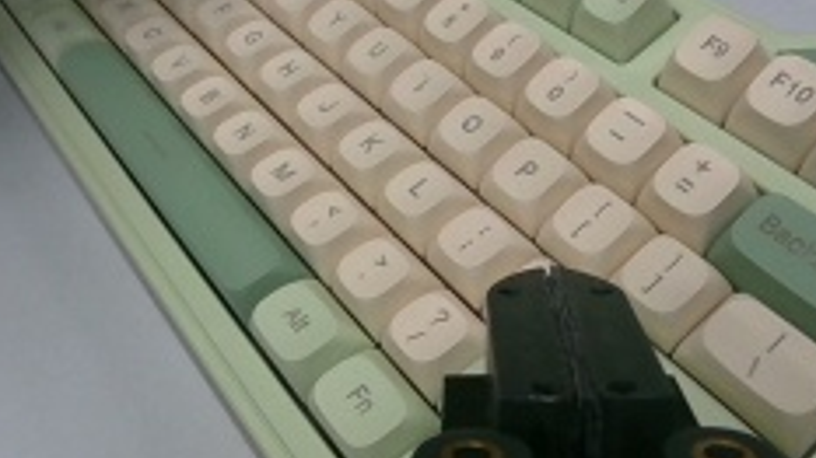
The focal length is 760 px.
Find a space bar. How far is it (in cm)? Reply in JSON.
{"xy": [232, 242], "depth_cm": 16.7}
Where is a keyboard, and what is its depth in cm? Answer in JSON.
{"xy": [383, 99], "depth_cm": 18.3}
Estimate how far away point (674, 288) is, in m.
0.138
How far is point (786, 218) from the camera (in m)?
0.137
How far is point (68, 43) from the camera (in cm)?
22.1
